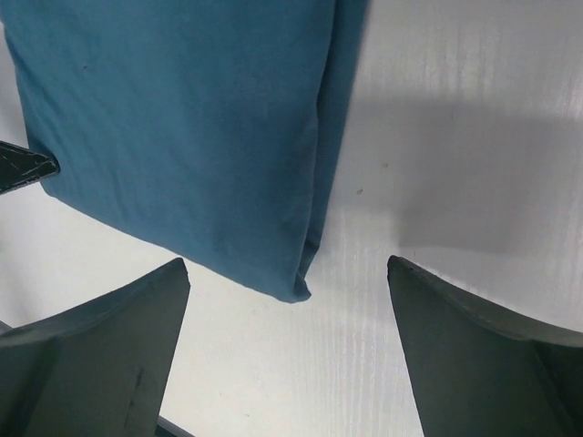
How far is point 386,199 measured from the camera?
0.153 m

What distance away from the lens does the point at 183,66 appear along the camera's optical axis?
0.163m

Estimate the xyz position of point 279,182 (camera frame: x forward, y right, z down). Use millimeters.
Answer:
(157, -7, -17)

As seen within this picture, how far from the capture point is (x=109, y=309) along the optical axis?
88 mm

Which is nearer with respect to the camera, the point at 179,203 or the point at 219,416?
the point at 179,203

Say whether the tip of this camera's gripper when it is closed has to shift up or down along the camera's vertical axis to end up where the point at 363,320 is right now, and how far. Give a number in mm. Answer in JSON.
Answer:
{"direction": "down", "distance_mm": 35}

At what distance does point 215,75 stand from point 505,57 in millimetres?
113

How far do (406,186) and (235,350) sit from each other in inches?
6.88

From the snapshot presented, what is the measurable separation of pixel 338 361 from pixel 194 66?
174 millimetres

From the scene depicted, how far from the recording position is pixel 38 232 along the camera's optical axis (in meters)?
0.354

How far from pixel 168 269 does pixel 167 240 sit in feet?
0.305

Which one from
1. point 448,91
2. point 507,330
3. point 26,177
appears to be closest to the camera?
point 507,330

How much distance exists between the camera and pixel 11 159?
0.768ft

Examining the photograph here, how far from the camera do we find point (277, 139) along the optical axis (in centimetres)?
15.0

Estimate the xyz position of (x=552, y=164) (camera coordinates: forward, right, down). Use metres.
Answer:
(0.121, 0.089, -0.019)

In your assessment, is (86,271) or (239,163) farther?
(86,271)

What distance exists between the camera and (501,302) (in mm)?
146

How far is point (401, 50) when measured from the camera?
13.0 centimetres

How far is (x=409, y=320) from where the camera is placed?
0.123m

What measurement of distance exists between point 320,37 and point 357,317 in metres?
0.133

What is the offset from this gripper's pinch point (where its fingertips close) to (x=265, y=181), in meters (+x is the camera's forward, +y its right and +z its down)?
(0.011, -0.012, -0.035)

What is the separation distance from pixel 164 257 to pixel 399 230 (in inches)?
6.83

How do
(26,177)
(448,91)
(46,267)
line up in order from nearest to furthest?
(448,91), (26,177), (46,267)

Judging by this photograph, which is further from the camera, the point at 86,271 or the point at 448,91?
the point at 86,271

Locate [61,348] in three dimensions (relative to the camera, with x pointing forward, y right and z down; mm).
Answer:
(66, -44, 24)

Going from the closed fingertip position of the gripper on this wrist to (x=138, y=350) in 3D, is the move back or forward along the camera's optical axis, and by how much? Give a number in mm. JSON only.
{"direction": "back", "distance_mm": 51}

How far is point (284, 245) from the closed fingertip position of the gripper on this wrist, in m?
0.017
